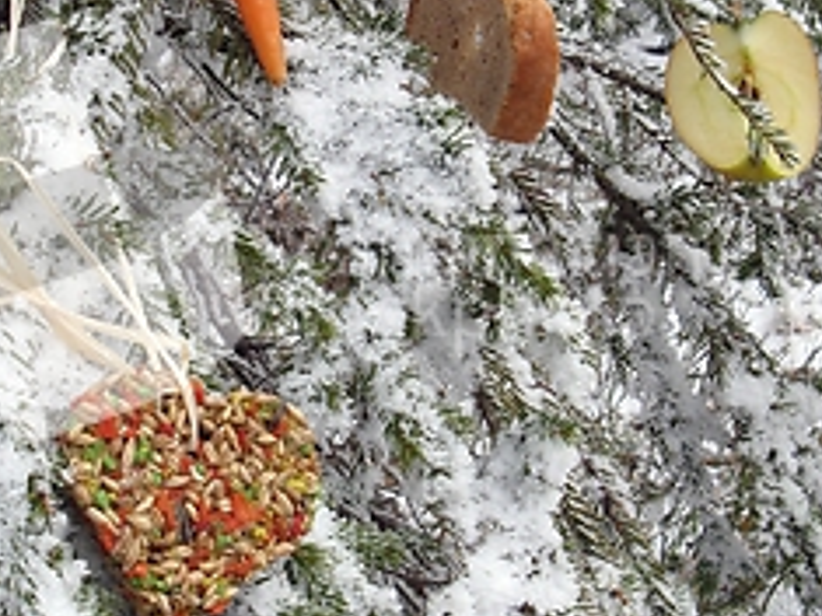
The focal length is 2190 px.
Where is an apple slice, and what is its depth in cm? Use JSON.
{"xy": [760, 78], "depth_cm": 93.3}
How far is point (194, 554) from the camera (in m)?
0.724
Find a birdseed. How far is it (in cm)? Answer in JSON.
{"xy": [194, 495], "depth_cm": 72.6}
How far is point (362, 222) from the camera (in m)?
0.838
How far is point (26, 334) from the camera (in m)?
0.757
